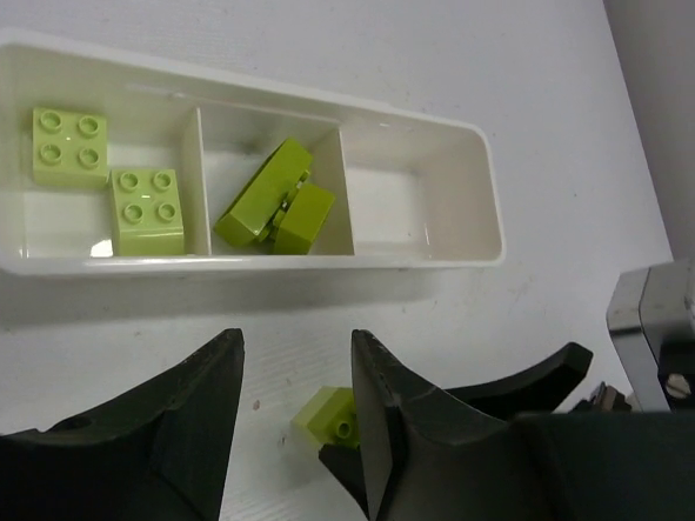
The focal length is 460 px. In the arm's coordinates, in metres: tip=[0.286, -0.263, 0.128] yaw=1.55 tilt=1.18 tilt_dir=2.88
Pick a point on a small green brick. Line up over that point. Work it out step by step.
Small green brick: pixel (299, 226)
Where the gripper would land: (202, 362)
Gap right in the image ≈ 0.033 m
Gap up in the image ≈ 0.068 m
Image right, in the arm's axes = (cos(yaw), sin(yaw)) = (cos(1.55), sin(1.55)) = (0.021, 1.000)
Image up, in the arm's axes = (-sin(yaw), cos(yaw)) = (-1.000, 0.021)
Move = gap right · image right + gap up · image up = 0.033 · (0.021, 1.000) + 0.068 · (-1.000, 0.021) = (-0.067, 0.034) m
Goal = tip + move = (0.286, -0.263) + (-0.067, 0.034) = (0.219, -0.229) m
Distance to move = √((-0.067)² + 0.034²) = 0.075 m
Lined up before the move (within 0.02 m)? 0.075 ≥ 0.02, so no
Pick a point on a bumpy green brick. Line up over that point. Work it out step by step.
Bumpy green brick: pixel (241, 226)
Where the gripper would land: (202, 362)
Gap right in the image ≈ 0.008 m
Gap up in the image ≈ 0.068 m
Image right, in the arm's axes = (cos(yaw), sin(yaw)) = (cos(1.55), sin(1.55)) = (0.021, 1.000)
Image up, in the arm's axes = (-sin(yaw), cos(yaw)) = (-1.000, 0.021)
Move = gap right · image right + gap up · image up = 0.008 · (0.021, 1.000) + 0.068 · (-1.000, 0.021) = (-0.068, 0.009) m
Goal = tip + move = (0.286, -0.263) + (-0.068, 0.009) = (0.218, -0.254) m
Distance to move = √((-0.068)² + 0.009²) = 0.069 m
Lined up before the move (within 0.02 m)? 0.069 ≥ 0.02, so no
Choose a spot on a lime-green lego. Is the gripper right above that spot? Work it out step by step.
Lime-green lego: pixel (68, 146)
Where the gripper would land: (202, 362)
Gap right in the image ≈ -0.076 m
Gap up in the image ≈ 0.096 m
Image right, in the arm's axes = (cos(yaw), sin(yaw)) = (cos(1.55), sin(1.55)) = (0.021, 1.000)
Image up, in the arm's axes = (-sin(yaw), cos(yaw)) = (-1.000, 0.021)
Move = gap right · image right + gap up · image up = -0.076 · (0.021, 1.000) + 0.096 · (-1.000, 0.021) = (-0.098, -0.074) m
Goal = tip + move = (0.286, -0.263) + (-0.098, -0.074) = (0.188, -0.337) m
Distance to move = √((-0.098)² + (-0.074)²) = 0.123 m
Lined up (within 0.02 m)? 0.123 ≥ 0.02, so no
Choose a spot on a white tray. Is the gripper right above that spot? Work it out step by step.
White tray: pixel (408, 175)
Where the gripper would land: (202, 362)
Gap right in the image ≈ 0.150 m
Gap up in the image ≈ 0.145 m
Image right, in the arm's axes = (cos(yaw), sin(yaw)) = (cos(1.55), sin(1.55)) = (0.021, 1.000)
Image up, in the arm's axes = (-sin(yaw), cos(yaw)) = (-1.000, 0.021)
Move = gap right · image right + gap up · image up = 0.150 · (0.021, 1.000) + 0.145 · (-1.000, 0.021) = (-0.142, 0.153) m
Goal = tip + move = (0.286, -0.263) + (-0.142, 0.153) = (0.144, -0.110) m
Distance to move = √((-0.142)² + 0.153²) = 0.209 m
Lined up (within 0.02 m)? 0.209 ≥ 0.02, so no
